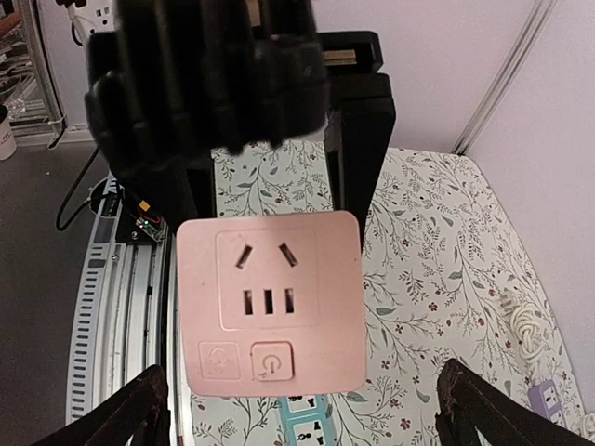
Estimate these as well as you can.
In pixel coordinates where y counts downward from the top row, which of the pink adapter or the teal power strip has the smaller y value? the pink adapter
Using a heat-style depth colormap where near is light and far is dark, would the pink adapter or the teal power strip be the darker patch? Answer the pink adapter or the teal power strip. the teal power strip
